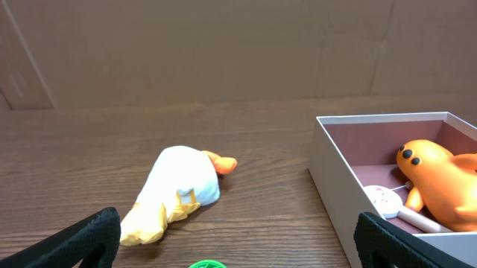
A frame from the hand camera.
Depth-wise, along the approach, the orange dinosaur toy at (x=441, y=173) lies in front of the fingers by 163 millimeters.
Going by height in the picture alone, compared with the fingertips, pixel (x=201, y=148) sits higher.
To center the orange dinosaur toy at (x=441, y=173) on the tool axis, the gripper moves 238 millimeters to the right and 93 millimeters down.
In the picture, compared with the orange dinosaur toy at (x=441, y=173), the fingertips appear lower.
